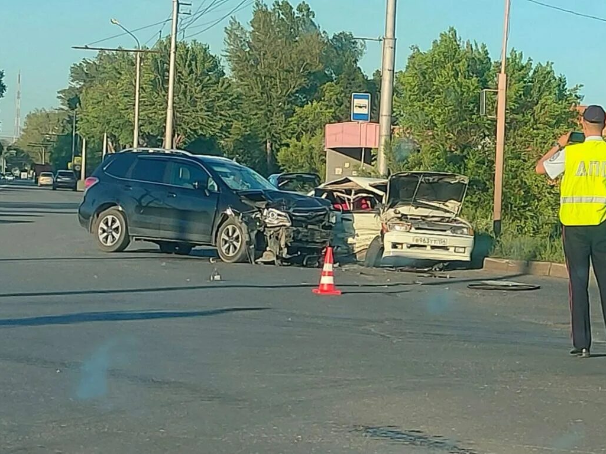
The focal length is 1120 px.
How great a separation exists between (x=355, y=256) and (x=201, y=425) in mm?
12649

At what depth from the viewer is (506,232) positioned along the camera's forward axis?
22.7m

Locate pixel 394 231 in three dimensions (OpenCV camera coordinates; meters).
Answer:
(1.43, 0.07, 17.62)

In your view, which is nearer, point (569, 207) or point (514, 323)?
point (569, 207)

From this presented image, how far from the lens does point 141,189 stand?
62.2 feet

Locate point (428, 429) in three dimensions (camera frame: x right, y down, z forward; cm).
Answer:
(73, 119, 656)

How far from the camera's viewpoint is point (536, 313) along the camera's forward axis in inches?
499

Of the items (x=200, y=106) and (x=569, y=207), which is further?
(x=200, y=106)

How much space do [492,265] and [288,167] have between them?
55045 millimetres

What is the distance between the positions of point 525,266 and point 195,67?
48926mm

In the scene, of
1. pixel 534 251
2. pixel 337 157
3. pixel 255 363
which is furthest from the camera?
pixel 337 157

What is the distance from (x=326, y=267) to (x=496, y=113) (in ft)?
33.5

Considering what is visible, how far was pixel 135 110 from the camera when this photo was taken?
175 feet

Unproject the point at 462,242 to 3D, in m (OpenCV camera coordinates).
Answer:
(2.51, 0.25, 17.69)

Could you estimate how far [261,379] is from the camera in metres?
7.97

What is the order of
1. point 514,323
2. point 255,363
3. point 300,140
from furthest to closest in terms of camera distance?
point 300,140 → point 514,323 → point 255,363

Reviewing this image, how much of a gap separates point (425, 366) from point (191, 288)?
18.8ft

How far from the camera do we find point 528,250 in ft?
63.4

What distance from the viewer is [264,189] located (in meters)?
18.4

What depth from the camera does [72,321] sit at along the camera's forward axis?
10.6 m

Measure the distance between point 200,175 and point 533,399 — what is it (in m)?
11.8

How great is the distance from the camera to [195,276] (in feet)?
50.9

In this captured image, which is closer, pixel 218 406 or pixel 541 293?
pixel 218 406
